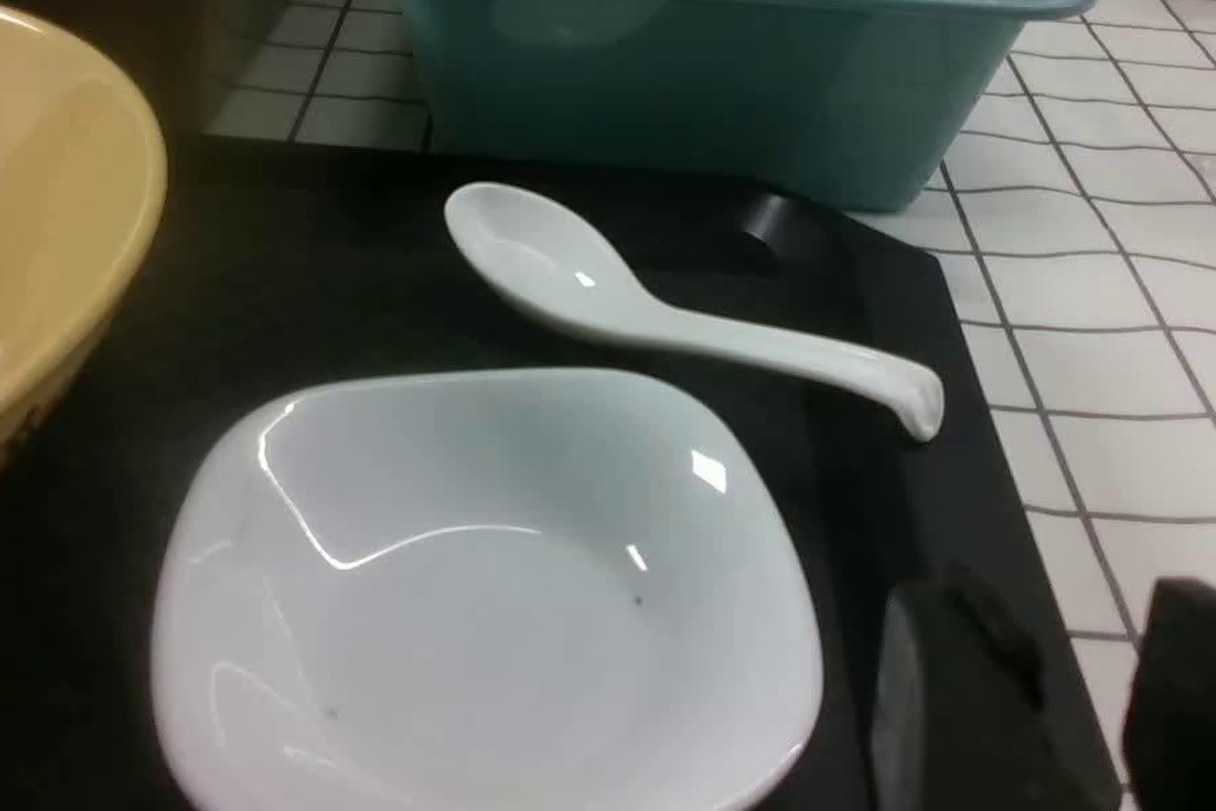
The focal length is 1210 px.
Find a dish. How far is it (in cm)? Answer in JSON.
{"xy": [477, 595], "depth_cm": 27.8}
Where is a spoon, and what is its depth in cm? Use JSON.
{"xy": [665, 323], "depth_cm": 33.8}
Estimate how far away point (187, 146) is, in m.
0.414
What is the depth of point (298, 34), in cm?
50.3
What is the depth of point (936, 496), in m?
0.285
